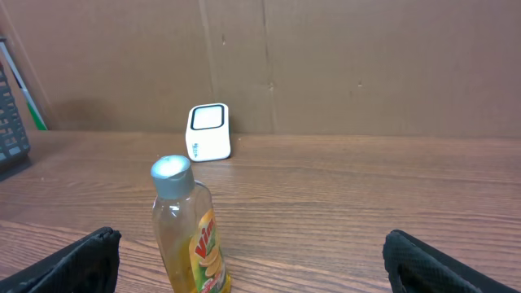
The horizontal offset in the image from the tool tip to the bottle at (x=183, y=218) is 0.060 m to the left.
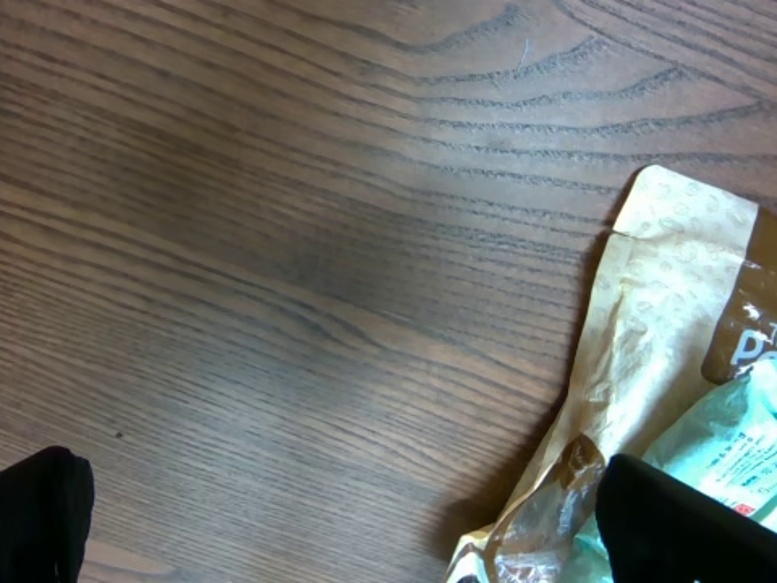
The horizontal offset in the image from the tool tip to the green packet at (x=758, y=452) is 0.129 m to the right.
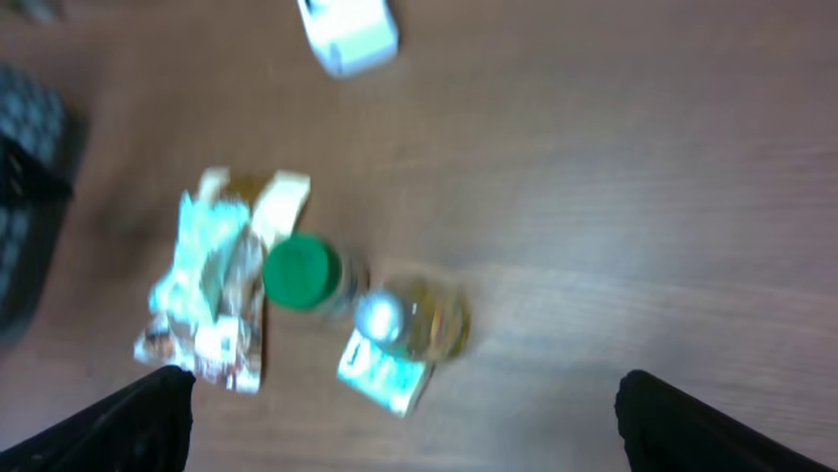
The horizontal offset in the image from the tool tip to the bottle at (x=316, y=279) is 0.083 m to the left.
